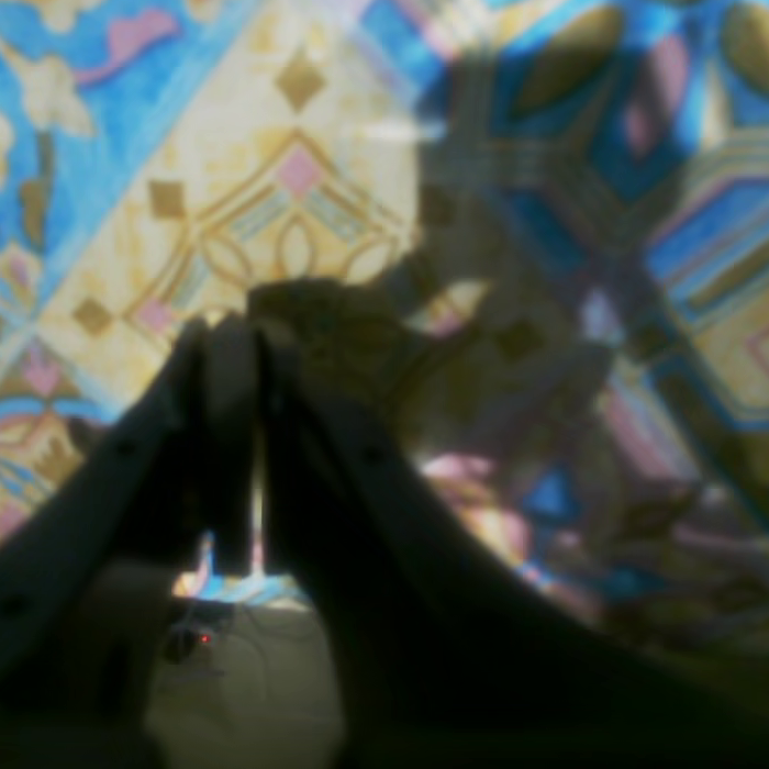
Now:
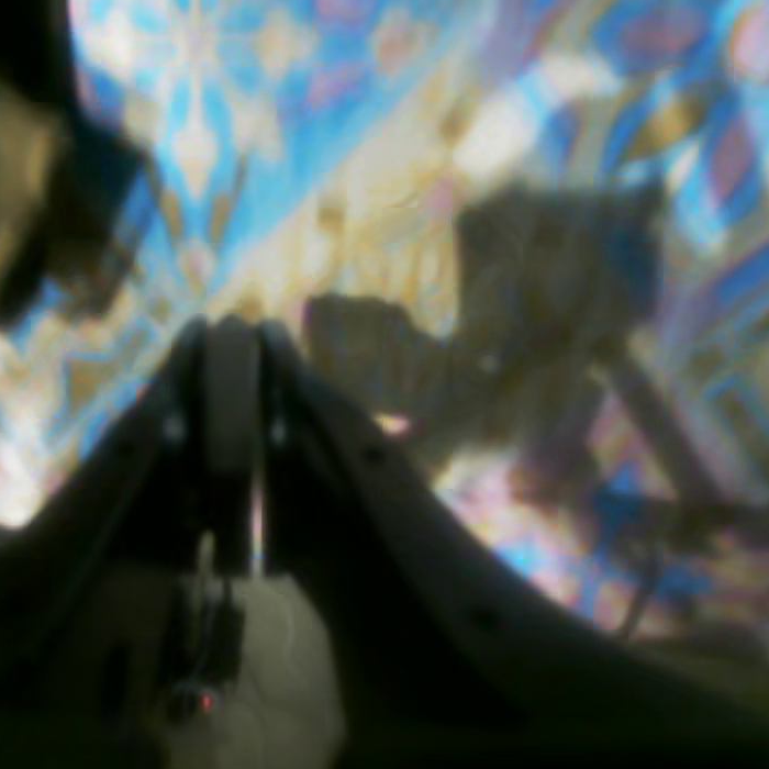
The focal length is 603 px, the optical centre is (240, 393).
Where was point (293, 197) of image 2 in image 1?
[118, 181]
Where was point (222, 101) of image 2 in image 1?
[3, 70]
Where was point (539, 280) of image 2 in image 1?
[429, 267]
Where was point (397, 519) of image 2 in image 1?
on the gripper
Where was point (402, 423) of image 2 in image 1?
hidden
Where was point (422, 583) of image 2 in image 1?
on the gripper
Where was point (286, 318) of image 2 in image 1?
[134, 332]
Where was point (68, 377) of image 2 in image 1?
out of view
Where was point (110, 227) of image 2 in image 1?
out of view
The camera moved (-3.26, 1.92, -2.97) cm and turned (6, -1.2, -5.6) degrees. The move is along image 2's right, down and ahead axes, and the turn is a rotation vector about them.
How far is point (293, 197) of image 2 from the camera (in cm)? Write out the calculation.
Match in image 1: (118, 181)
Lens distortion: small
Corrected for the turn = (118, 181) rotated by (-6, 1.2, 5.6) degrees = (152, 240)
Shift in x = 152 - 293 = -141 px
Pixels from centre = 152 - 240 = -88 px
Depth = (focal length * move right - pixels from centre * move ahead) / shift = (603 * (-3.26) - (-88) * (-2.97)) / (-141) = (-1965.78 - 261.36) / (-141) = -2227.14 / (-141) = 15.8 cm
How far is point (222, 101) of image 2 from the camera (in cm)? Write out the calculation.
Match in image 1: (3, 70)
Lens distortion: small
Corrected for the turn = (3, 70) rotated by (-6, 1.2, 5.6) degrees = (56, 130)
Shift in x = 56 - 222 = -166 px
Pixels from centre = 56 - 240 = -184 px
Depth = (focal length * move right - pixels from centre * move ahead) / shift = (603 * (-3.26) - (-184) * (-2.97)) / (-166) = (-1965.78 - 546.48) / (-166) = -2512.26 / (-166) = 15.1 cm
